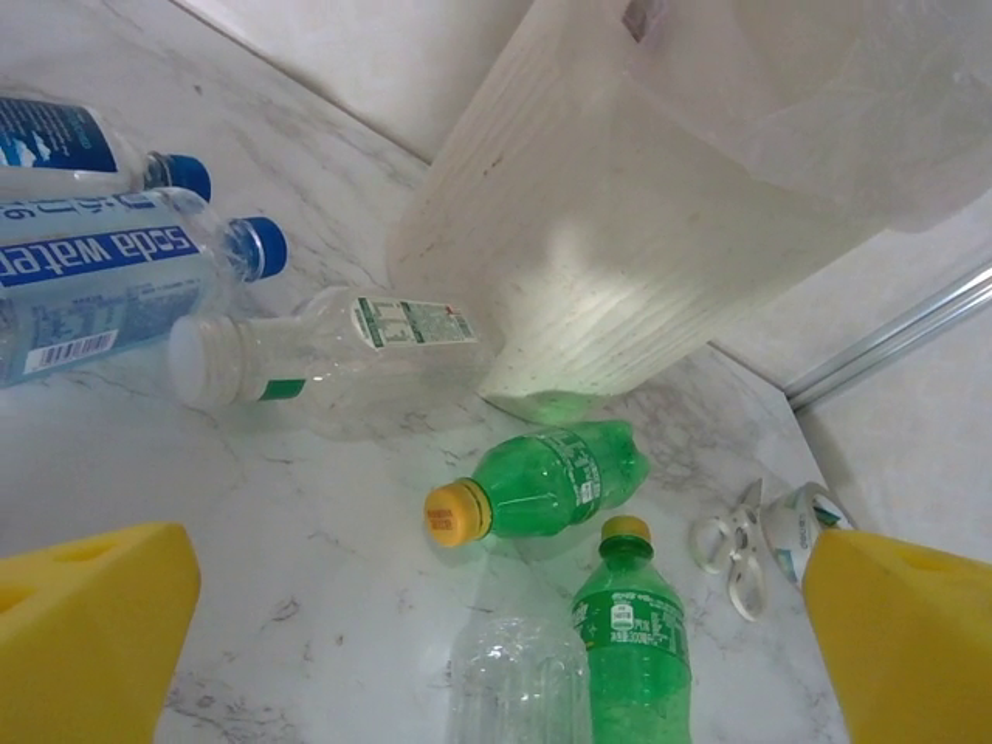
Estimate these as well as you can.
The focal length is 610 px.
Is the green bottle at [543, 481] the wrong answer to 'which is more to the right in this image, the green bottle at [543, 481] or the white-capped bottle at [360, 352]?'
no
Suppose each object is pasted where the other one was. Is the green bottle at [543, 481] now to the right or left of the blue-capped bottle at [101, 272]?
left
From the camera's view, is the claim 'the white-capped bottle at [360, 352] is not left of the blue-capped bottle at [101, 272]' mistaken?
no
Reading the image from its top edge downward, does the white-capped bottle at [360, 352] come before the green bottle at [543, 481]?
yes
